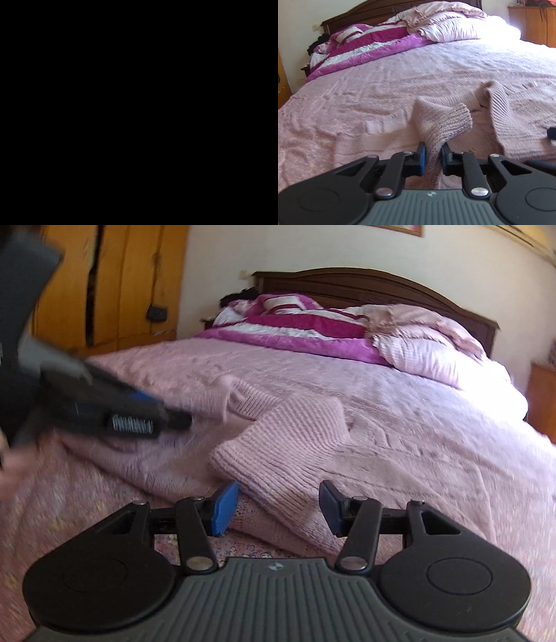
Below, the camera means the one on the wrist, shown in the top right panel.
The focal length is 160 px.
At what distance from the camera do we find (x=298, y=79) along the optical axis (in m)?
2.02

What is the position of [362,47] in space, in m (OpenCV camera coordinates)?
(-0.533, -0.613, 1.405)

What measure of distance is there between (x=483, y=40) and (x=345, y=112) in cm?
113.8

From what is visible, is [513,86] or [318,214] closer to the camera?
[318,214]

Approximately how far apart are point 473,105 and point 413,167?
0.17 meters

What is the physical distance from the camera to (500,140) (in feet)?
0.51

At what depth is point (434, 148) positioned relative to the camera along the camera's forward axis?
126 mm

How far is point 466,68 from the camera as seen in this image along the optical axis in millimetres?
530

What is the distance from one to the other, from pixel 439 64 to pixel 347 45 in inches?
50.33

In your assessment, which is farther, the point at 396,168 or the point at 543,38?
the point at 543,38

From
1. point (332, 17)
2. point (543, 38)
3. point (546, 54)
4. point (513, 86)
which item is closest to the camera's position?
point (513, 86)

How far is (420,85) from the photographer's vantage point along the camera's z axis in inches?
17.38

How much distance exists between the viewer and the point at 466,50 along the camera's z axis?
0.82m

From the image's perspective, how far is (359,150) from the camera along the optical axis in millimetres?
236

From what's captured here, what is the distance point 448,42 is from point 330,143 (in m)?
1.12

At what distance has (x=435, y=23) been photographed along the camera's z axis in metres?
1.10

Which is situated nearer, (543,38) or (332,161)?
(332,161)

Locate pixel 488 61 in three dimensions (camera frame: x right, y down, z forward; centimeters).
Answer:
(28.1, -20.4, 57.8)

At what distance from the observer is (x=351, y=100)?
481 millimetres

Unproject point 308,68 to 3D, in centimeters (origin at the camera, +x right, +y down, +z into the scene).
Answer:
(-131.9, -51.0, 159.9)

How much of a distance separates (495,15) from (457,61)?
198.5 centimetres

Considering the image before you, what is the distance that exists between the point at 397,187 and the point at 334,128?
0.33m

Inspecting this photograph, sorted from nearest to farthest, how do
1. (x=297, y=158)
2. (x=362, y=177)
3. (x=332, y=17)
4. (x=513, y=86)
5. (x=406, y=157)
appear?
(x=362, y=177), (x=406, y=157), (x=297, y=158), (x=513, y=86), (x=332, y=17)
